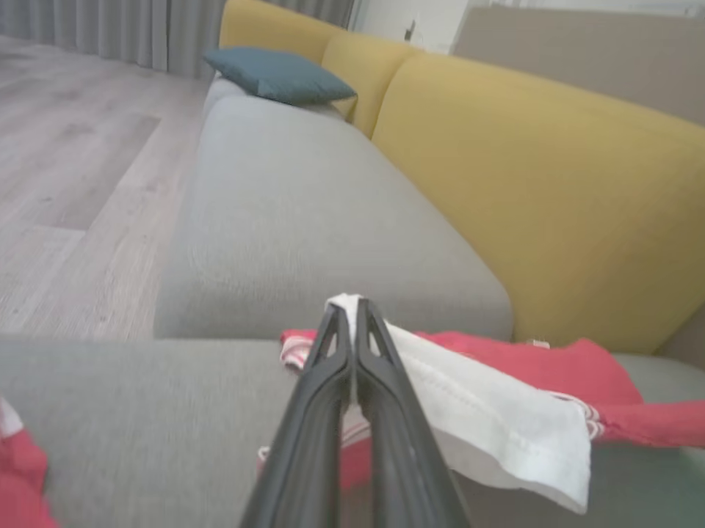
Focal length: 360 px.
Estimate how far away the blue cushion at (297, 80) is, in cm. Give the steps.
True span ~ 63.7 cm
Endpoints: (204, 56), (356, 96)
Span in pixels = sqrt((356 - 204)**2 + (96 - 56)**2) = 157 px
Distance = focal length * true span / span in pixels = 360 * 63.7 / 157 = 146.1 cm
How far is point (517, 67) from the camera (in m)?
1.18
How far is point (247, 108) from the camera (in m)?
1.09
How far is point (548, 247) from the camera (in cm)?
62.6
